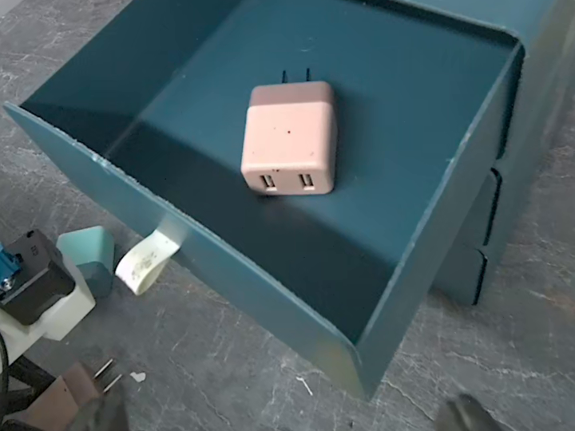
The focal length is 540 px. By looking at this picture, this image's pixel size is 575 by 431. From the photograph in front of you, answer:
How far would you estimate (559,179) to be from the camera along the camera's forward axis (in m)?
0.408

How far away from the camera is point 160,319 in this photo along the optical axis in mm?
411

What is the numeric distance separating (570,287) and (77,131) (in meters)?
0.321

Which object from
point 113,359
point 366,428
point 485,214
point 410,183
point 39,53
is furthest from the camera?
point 39,53

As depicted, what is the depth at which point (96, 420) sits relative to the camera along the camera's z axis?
0.298ft

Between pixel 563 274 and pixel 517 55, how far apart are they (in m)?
0.225

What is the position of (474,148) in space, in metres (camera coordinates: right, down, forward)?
(0.068, -0.024, 0.196)

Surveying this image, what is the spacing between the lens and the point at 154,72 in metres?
0.295

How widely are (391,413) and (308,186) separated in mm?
170

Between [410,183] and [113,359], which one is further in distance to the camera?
[113,359]

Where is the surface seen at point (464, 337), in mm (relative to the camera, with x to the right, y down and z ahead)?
(114, 70, 366)

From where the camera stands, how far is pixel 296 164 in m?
0.233

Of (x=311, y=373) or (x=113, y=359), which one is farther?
(x=113, y=359)

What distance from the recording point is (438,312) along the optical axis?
377 mm

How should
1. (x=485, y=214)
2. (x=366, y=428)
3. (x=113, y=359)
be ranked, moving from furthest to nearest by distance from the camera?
(x=113, y=359) → (x=366, y=428) → (x=485, y=214)

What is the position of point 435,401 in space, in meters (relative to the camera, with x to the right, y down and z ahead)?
(0.090, 0.102, 0.352)

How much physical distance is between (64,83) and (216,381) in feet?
0.704

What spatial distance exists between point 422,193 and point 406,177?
11mm

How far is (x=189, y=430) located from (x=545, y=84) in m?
0.286

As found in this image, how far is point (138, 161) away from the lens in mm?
288

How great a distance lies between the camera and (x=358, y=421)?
13.94 inches

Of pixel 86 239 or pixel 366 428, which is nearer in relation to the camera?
pixel 366 428

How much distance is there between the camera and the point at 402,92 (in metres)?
0.271
